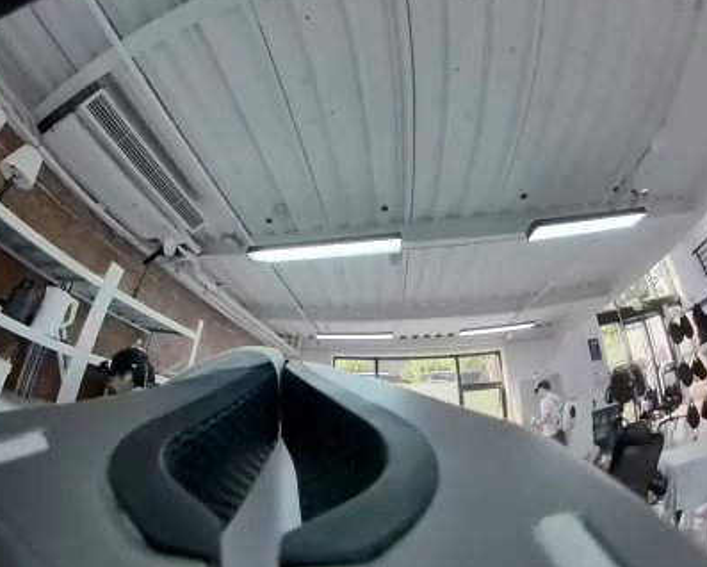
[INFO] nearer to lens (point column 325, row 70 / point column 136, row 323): point column 325, row 70
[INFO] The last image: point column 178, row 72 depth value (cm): 101
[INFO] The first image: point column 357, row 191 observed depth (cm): 201
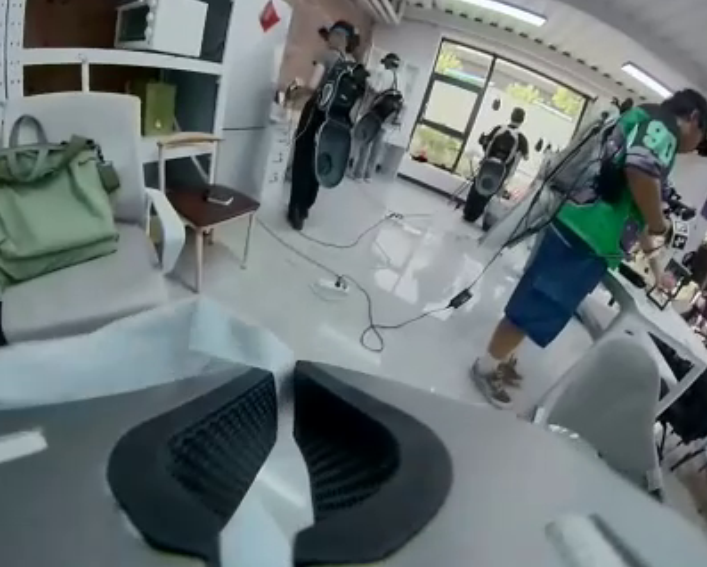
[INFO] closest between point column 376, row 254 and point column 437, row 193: point column 376, row 254
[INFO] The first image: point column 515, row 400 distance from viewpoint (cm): 540
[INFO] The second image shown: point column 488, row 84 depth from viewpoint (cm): 381
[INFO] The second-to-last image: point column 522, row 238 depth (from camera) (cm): 219
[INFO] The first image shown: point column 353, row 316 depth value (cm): 417
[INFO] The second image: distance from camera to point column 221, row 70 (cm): 95
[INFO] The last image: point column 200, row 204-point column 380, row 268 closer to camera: point column 200, row 204
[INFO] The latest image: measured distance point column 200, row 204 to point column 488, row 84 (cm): 511
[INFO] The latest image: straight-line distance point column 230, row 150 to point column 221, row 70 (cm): 53
